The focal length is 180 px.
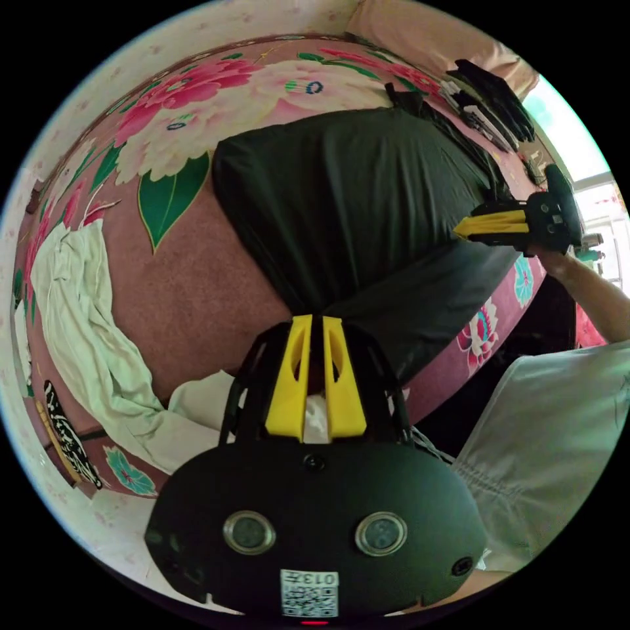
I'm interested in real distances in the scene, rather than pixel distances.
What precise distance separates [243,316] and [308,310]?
0.070 m

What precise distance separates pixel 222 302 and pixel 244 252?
60 millimetres

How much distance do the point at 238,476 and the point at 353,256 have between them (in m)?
0.211

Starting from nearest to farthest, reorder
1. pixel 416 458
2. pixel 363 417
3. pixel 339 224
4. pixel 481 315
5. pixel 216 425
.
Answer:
pixel 416 458 < pixel 363 417 < pixel 216 425 < pixel 339 224 < pixel 481 315

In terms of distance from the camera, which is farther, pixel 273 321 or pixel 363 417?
pixel 273 321

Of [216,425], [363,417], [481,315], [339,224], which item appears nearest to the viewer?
[363,417]

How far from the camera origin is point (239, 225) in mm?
184

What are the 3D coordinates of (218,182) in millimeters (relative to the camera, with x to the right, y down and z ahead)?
(-129, -179, 179)

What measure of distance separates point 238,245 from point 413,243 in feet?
0.715

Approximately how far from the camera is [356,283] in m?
0.202

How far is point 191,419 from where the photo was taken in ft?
0.530

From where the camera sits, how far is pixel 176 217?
6.94 inches

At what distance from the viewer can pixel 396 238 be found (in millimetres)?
210

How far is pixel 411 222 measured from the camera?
21.3cm

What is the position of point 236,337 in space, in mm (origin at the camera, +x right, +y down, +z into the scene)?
(-88, 18, 188)

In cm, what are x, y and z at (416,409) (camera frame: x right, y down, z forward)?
(14.2, 12.8, 22.7)

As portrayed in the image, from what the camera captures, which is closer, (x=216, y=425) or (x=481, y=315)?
(x=216, y=425)

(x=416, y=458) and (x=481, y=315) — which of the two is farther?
(x=481, y=315)

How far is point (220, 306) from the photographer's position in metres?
0.185

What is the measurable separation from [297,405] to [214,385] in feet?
0.463

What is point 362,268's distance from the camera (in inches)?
8.02

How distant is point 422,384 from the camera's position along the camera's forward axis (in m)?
0.225

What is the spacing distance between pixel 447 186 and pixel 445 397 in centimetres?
36.1
